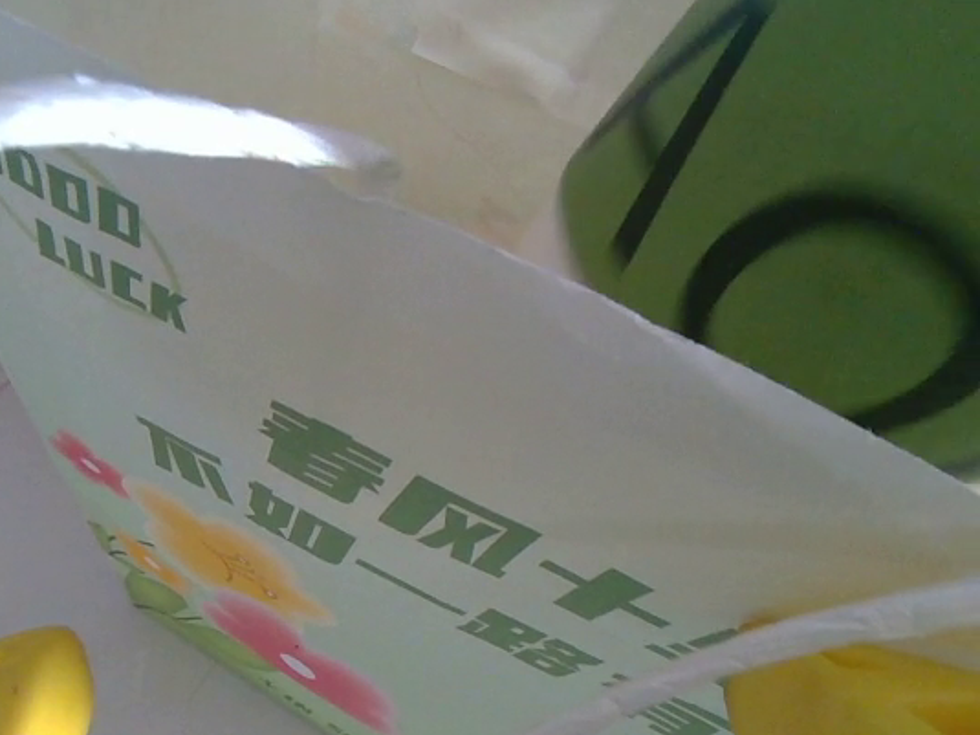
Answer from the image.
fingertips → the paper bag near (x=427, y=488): 25mm
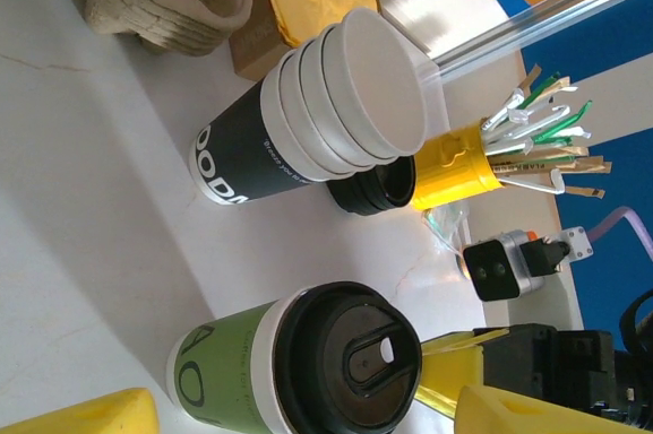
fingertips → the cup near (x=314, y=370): 110mm
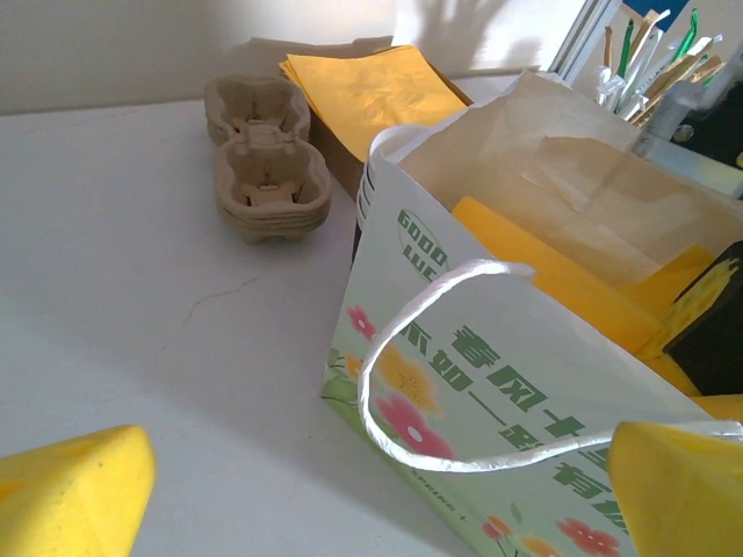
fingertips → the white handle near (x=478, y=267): 60mm
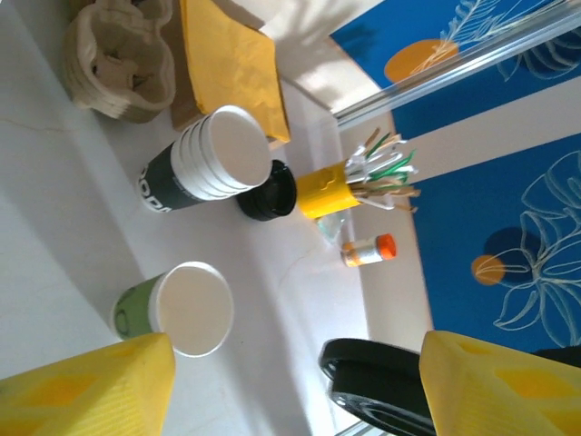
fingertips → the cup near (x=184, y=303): 265mm
